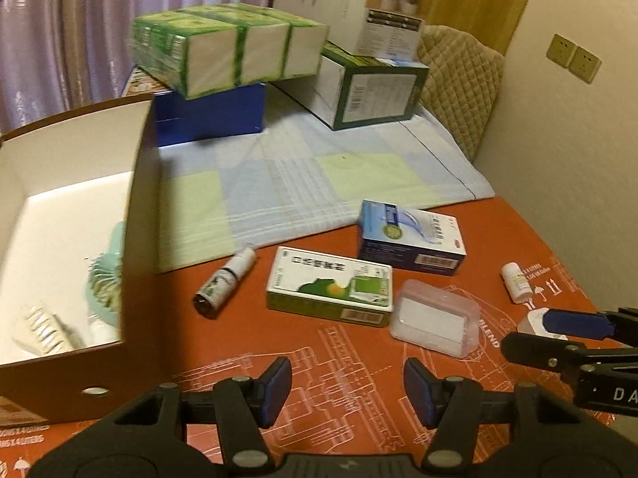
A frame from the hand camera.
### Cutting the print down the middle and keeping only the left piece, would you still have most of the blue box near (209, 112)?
yes

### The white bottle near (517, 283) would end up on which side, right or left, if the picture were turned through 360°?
right

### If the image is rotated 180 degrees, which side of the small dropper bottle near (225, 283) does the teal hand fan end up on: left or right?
right

